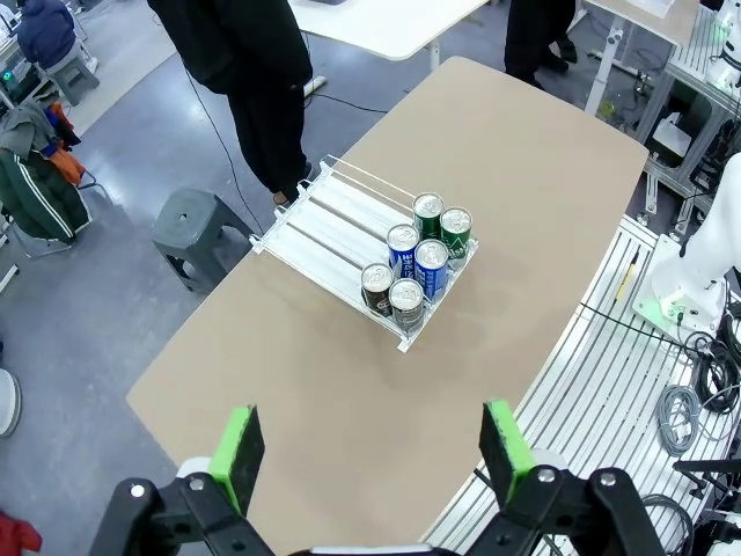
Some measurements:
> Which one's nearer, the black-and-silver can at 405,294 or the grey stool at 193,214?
It's the black-and-silver can.
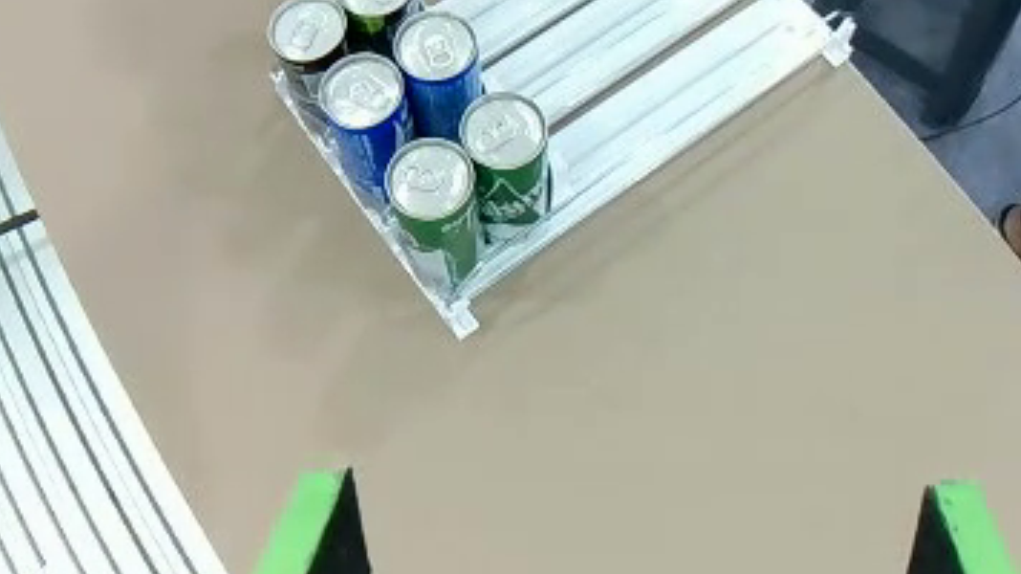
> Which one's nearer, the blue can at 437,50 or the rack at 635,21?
It's the blue can.
